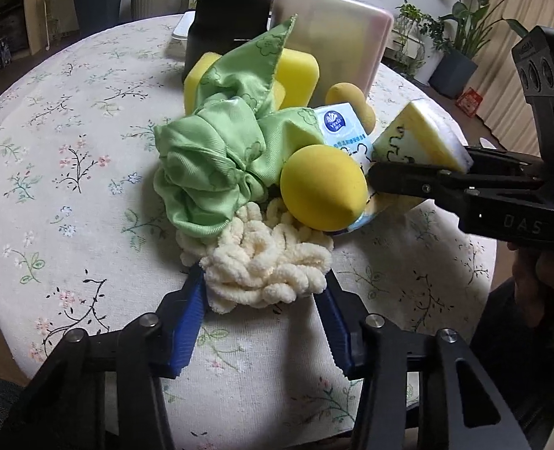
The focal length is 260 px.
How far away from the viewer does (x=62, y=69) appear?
209mm

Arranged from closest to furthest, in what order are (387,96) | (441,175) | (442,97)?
(441,175) < (387,96) < (442,97)

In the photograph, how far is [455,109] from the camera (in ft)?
6.394

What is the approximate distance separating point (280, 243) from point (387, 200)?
0.084 meters

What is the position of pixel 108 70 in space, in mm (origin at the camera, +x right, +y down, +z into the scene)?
(-198, -180, 220)

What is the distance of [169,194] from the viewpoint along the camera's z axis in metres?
0.108

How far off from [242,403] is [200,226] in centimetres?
8.3

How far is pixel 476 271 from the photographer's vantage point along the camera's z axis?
0.176m

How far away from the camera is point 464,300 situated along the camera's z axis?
155 mm

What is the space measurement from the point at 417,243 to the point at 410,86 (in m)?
0.393

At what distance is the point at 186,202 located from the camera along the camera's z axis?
10.8 cm

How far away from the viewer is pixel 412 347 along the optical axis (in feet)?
0.234

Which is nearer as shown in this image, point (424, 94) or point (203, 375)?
point (203, 375)

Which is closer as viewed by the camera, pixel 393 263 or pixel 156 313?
pixel 156 313

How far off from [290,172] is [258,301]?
5.6 centimetres

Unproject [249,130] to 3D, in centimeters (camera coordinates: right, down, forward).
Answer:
(-1.2, -4.2, 11.0)

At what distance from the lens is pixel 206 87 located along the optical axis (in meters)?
0.126

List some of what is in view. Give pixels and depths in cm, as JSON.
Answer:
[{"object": "cream chenille cloth", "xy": [262, 263], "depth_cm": 10.1}, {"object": "yellow egg-shaped sponge", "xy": [321, 192], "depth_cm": 10.4}, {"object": "black container", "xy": [228, 15], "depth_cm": 16.2}, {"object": "round table", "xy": [52, 137], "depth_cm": 15.0}, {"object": "green cloth", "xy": [212, 171], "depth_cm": 10.0}]
